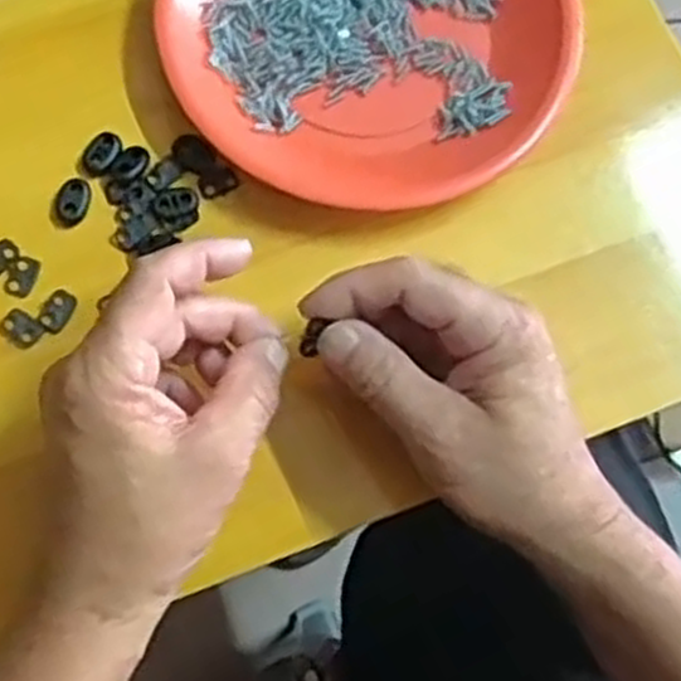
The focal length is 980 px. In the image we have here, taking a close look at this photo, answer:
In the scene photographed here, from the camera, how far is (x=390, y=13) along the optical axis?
470 mm

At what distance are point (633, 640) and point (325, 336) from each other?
0.15 m

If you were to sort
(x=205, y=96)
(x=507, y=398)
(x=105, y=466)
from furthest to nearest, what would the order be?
(x=205, y=96)
(x=507, y=398)
(x=105, y=466)

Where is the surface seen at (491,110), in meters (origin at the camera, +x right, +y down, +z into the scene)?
(0.069, -0.108, 0.458)

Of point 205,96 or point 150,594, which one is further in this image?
point 205,96

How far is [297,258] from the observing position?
450mm

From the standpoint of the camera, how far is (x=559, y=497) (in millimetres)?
374

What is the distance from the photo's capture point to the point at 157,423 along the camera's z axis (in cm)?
34.4

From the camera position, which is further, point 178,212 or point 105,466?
point 178,212

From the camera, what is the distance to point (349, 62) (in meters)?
0.47

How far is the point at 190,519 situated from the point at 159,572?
0.02 metres

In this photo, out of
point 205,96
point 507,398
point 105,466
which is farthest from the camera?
point 205,96

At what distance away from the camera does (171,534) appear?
0.34m

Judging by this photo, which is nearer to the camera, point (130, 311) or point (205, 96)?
point (130, 311)

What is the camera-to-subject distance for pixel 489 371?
14.69 inches

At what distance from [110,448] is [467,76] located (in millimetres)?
255

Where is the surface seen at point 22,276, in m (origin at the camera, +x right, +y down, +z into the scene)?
(-0.144, -0.029, 0.431)

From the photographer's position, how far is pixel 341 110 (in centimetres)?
46.2

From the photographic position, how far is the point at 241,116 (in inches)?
17.60

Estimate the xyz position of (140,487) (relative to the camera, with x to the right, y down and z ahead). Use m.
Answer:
(-0.068, 0.049, 0.335)

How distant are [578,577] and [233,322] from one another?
0.513ft

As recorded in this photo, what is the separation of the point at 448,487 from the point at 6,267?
8.45 inches
